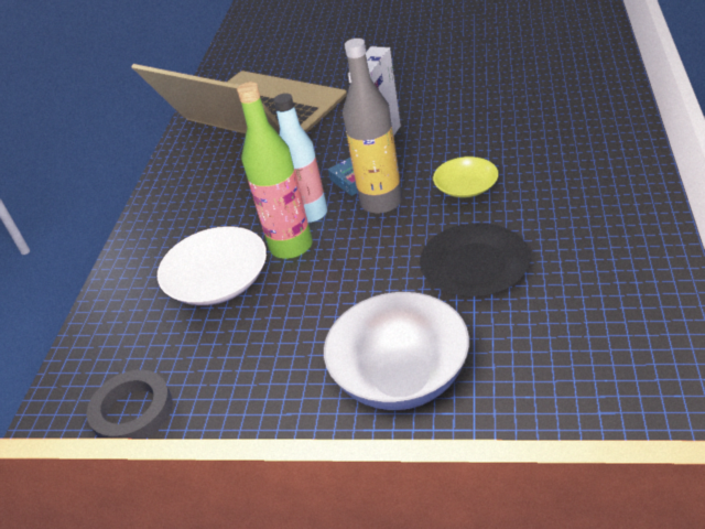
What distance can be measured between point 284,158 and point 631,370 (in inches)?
23.00

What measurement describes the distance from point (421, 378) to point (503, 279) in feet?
0.713

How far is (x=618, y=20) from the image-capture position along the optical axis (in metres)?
1.734

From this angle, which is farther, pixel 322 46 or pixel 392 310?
pixel 322 46

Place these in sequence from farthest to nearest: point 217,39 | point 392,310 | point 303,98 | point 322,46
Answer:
point 217,39 → point 322,46 → point 303,98 → point 392,310

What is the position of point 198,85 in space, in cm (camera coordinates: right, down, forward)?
(-29.2, -34.1, 148.2)

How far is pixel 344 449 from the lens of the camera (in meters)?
0.650

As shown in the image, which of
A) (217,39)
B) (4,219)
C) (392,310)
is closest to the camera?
(392,310)

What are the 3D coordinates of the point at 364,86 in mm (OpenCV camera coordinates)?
(18, -278, 1217)

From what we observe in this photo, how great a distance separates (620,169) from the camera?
4.397 ft

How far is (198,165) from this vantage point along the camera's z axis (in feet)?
5.126

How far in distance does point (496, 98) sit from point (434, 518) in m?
1.070

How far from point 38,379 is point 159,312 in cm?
20.6

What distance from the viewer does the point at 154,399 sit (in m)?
1.086

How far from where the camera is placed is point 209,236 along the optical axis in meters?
1.327

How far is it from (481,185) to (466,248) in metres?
0.167

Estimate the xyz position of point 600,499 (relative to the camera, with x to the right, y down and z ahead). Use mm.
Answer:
(203, 192, 637)

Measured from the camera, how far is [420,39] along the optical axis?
5.967 feet

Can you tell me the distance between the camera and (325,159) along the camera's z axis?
1508mm

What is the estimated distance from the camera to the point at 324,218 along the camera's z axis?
136.9 centimetres

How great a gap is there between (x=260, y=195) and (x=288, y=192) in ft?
0.143

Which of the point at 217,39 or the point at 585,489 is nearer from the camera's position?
the point at 585,489

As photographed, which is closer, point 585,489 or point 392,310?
point 585,489
